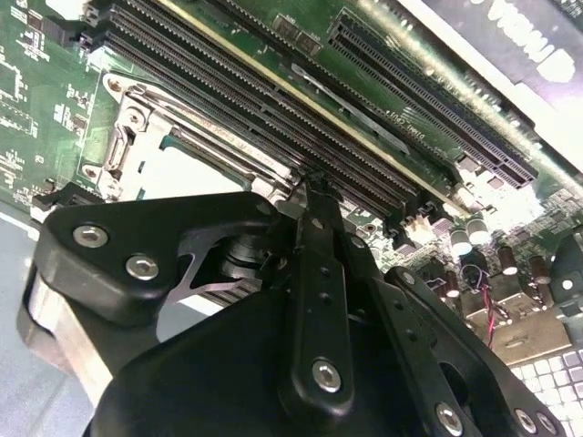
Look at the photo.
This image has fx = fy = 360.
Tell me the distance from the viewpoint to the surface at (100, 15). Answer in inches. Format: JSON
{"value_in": 4.5}
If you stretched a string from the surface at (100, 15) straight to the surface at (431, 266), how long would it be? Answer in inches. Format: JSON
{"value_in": 6.7}
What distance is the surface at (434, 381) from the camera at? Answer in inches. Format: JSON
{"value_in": 2.8}
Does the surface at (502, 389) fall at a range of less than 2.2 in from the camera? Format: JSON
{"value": false}
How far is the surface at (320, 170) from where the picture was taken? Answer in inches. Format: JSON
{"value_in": 5.9}
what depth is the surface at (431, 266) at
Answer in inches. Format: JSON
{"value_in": 7.1}
